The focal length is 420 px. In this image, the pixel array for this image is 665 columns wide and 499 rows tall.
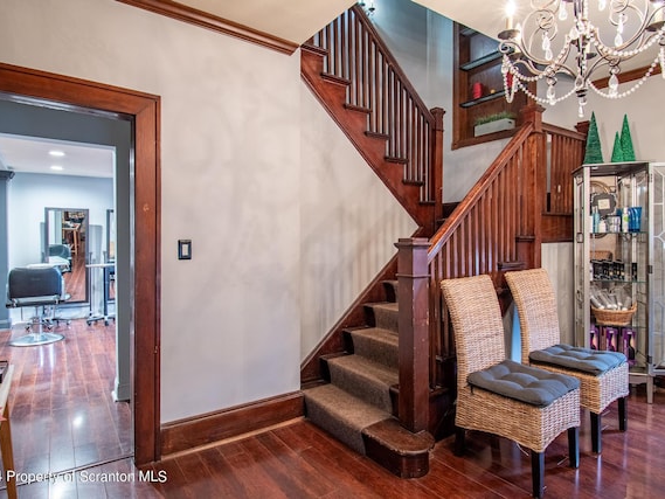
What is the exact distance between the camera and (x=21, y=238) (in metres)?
7.34

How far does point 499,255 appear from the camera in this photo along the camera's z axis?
3.14 m

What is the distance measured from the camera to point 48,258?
24.6 feet

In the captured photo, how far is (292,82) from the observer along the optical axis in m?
3.05

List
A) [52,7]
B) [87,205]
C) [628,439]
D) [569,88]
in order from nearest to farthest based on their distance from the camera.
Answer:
1. [52,7]
2. [628,439]
3. [569,88]
4. [87,205]

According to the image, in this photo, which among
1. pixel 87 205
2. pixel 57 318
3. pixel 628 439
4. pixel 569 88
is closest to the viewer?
pixel 628 439

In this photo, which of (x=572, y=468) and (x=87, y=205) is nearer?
(x=572, y=468)

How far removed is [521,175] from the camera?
336 centimetres

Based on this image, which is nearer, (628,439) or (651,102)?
(628,439)

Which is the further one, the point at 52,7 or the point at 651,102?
the point at 651,102

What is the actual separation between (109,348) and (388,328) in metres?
3.73

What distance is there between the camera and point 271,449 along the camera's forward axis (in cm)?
263

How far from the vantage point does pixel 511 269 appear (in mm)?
3232

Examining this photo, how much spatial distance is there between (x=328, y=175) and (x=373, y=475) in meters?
2.23

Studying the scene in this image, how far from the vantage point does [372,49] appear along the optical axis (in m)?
3.92

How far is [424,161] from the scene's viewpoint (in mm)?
4245

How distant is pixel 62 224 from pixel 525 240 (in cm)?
776

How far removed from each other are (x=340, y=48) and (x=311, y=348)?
104 inches

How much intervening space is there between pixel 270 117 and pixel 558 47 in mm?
2617

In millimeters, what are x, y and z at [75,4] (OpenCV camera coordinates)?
(-1374, -1312, 2237)

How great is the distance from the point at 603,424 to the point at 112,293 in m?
7.75

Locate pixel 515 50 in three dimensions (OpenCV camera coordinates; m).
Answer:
(1.07, -1.16, 2.43)

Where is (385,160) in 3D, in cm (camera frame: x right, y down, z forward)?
(49, -82, 388)
